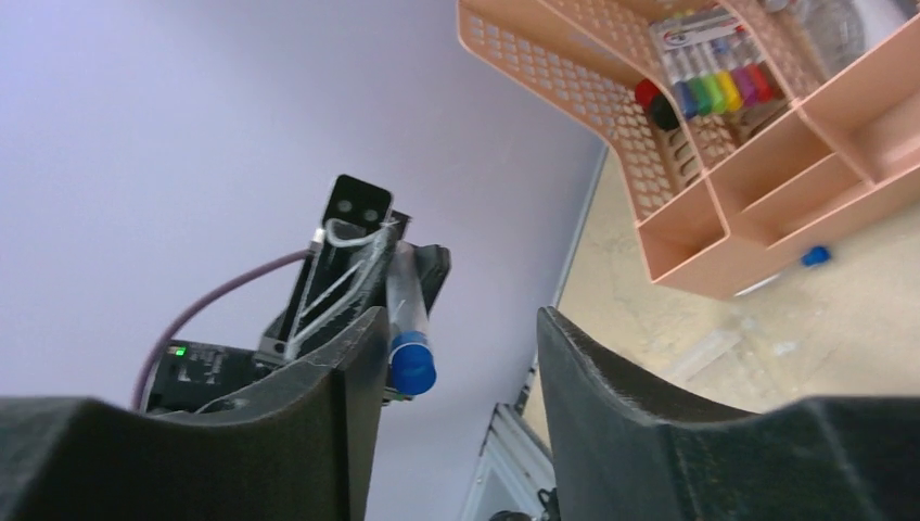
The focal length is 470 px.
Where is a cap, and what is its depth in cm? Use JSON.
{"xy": [413, 373], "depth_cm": 13.2}
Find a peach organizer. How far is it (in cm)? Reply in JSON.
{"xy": [742, 198], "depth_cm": 39.8}
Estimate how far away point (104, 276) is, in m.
0.542
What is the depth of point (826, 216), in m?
0.343
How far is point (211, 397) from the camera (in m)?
0.261
